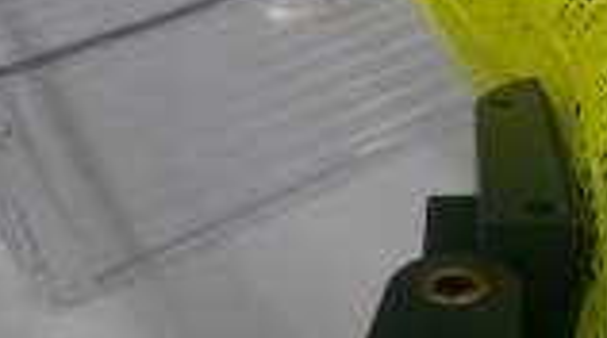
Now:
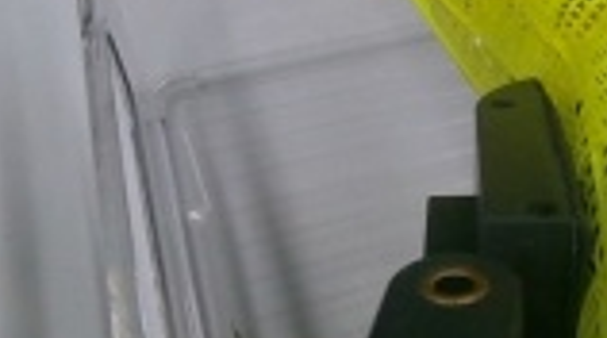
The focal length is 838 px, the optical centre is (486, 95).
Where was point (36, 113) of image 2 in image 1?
out of view
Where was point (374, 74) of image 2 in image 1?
out of view
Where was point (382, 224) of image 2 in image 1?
[123, 53]
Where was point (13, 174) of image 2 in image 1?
out of view
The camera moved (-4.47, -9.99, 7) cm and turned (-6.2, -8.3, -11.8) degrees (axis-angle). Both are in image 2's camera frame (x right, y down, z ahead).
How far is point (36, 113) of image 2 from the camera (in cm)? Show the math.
Same point in image 1: out of view, so can't triangulate
Depth by eye: about 23.3 cm
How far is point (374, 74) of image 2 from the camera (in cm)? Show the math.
Same point in image 1: out of view, so can't triangulate
Depth by eye: about 25.3 cm
